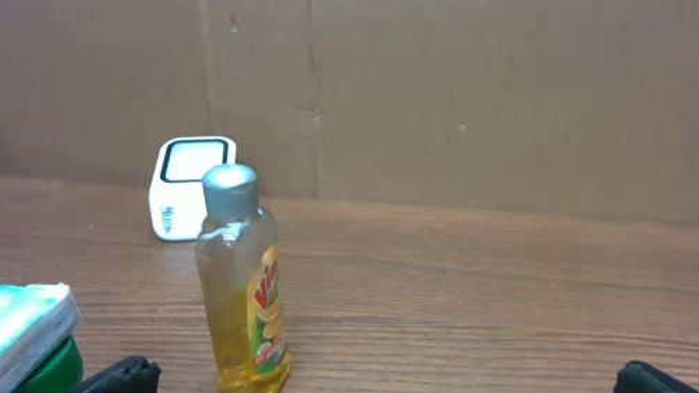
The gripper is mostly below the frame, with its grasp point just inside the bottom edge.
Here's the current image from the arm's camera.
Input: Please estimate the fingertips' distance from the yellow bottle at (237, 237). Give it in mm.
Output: Approx. 201 mm
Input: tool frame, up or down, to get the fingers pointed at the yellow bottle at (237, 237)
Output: Down
